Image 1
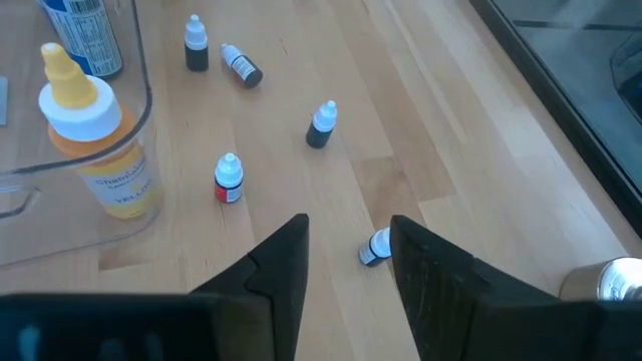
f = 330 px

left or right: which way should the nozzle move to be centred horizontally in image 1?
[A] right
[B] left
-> A
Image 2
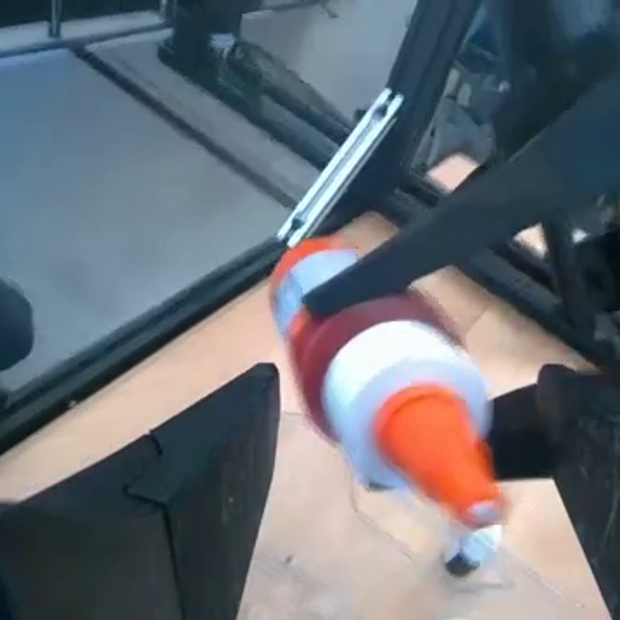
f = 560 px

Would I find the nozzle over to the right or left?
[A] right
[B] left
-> A
